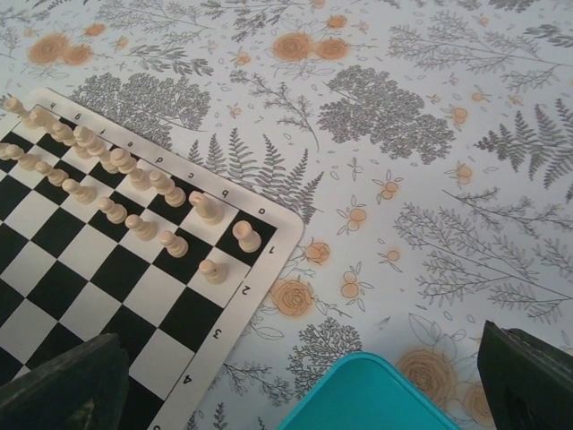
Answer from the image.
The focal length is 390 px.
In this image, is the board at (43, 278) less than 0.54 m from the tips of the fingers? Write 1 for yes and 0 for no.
1

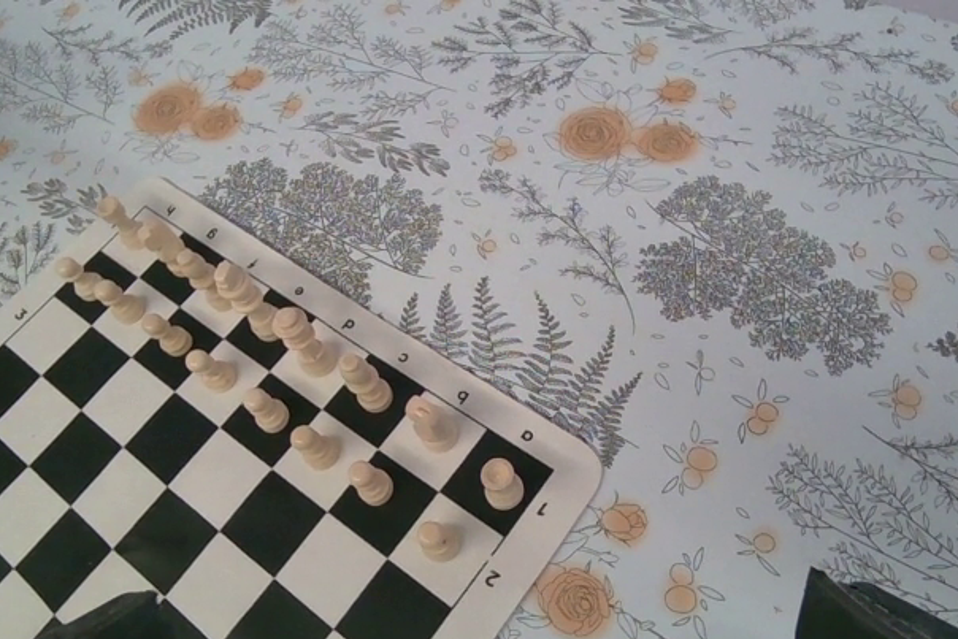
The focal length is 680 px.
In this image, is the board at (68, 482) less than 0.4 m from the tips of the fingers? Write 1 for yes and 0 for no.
1

